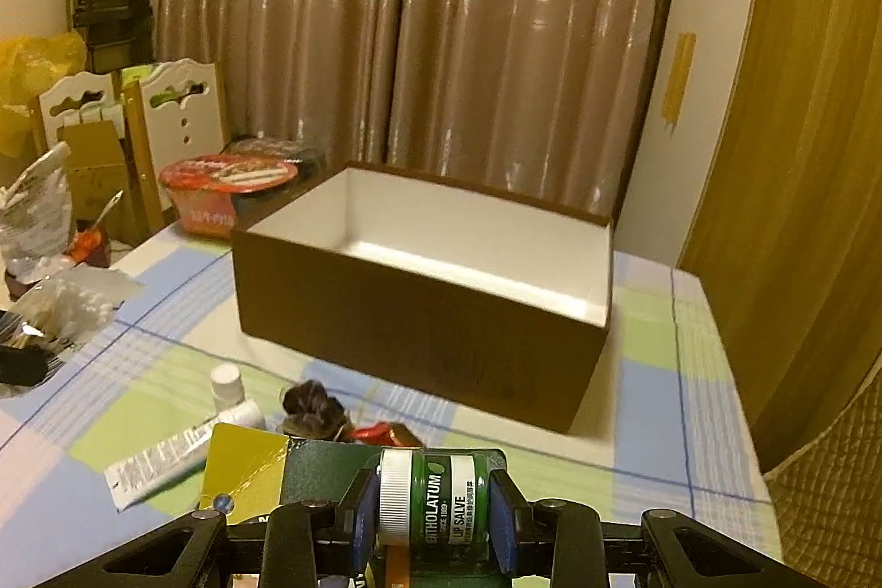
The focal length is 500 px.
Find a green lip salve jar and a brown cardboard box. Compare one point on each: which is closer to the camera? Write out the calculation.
Green lip salve jar: at (432, 495), depth ≈ 13.0 cm
Brown cardboard box: at (473, 295), depth ≈ 37.8 cm
Compare the depths: 13.0 < 37.8
Answer: green lip salve jar
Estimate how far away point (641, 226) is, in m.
1.129
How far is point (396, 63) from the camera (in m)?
1.424
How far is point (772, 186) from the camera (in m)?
0.626
